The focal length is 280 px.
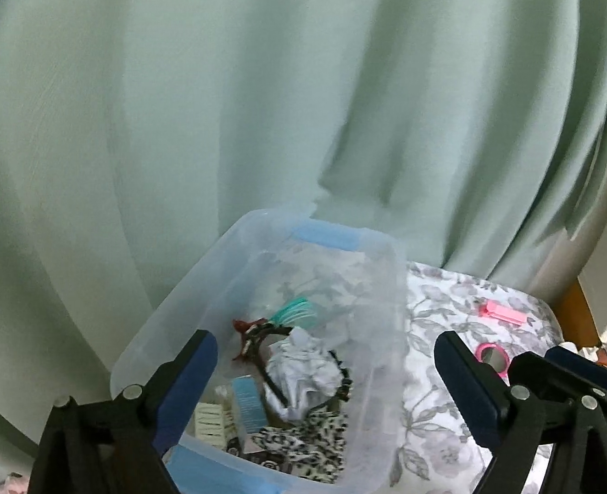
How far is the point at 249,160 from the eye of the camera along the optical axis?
0.44m

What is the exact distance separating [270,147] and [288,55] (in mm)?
150

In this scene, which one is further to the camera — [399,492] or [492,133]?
[492,133]

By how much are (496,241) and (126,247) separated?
1.940 feet

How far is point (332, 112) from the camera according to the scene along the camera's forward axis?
433mm

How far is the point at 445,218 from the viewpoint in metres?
0.49

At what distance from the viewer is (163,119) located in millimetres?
245

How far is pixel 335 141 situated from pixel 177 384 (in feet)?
1.56

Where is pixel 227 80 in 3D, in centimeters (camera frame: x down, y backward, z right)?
(-25.0, -36.1, -11.7)

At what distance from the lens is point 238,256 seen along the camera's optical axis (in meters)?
0.35

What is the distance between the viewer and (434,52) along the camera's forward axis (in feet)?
1.00

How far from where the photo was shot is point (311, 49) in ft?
1.11

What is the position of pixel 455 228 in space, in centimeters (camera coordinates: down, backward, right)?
(-3.8, -49.8, 29.8)

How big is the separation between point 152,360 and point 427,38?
0.51m

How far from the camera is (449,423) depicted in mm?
284

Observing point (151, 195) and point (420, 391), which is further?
point (420, 391)

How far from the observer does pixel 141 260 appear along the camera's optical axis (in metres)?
0.30

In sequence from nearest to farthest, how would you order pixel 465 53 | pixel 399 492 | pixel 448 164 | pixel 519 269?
pixel 399 492, pixel 465 53, pixel 448 164, pixel 519 269

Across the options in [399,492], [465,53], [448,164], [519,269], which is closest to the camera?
[399,492]

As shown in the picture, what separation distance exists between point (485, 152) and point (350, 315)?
373 millimetres

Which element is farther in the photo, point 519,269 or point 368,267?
point 519,269

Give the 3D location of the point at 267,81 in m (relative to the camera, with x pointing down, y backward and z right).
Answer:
(-0.244, -0.363, -0.057)

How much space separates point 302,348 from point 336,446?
99 mm
